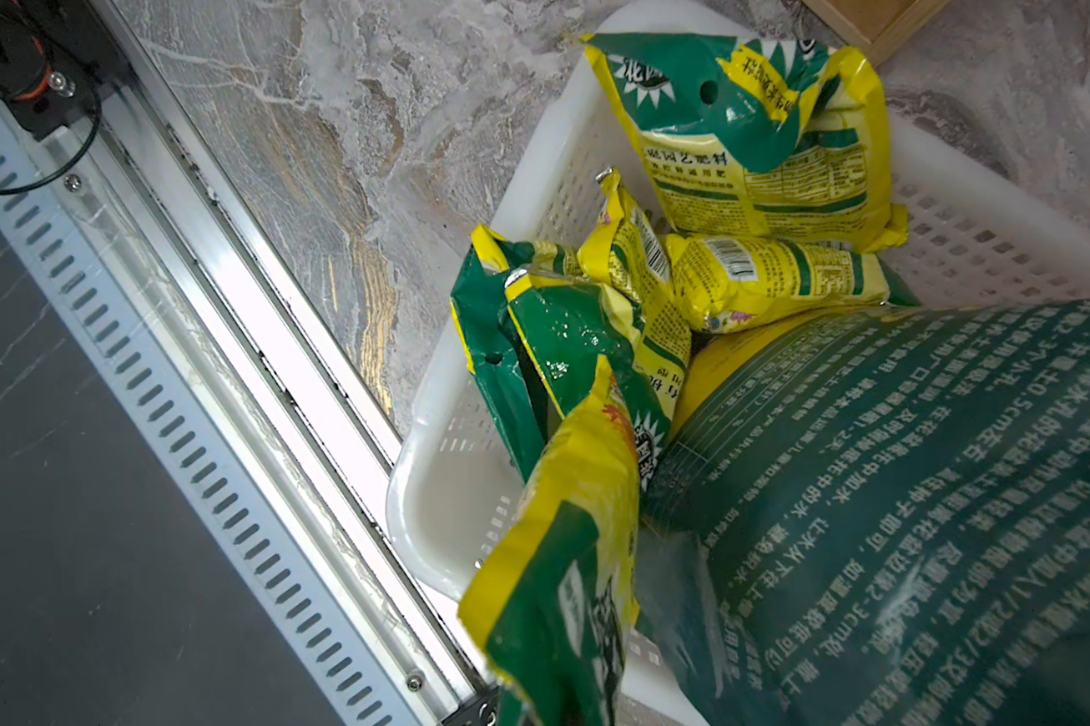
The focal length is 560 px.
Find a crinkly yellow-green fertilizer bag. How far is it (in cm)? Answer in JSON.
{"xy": [758, 122], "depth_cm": 21.6}
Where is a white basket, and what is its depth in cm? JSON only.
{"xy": [991, 250], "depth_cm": 27.4}
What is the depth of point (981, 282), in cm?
29.4
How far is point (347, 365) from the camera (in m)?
0.353
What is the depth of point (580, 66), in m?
0.241
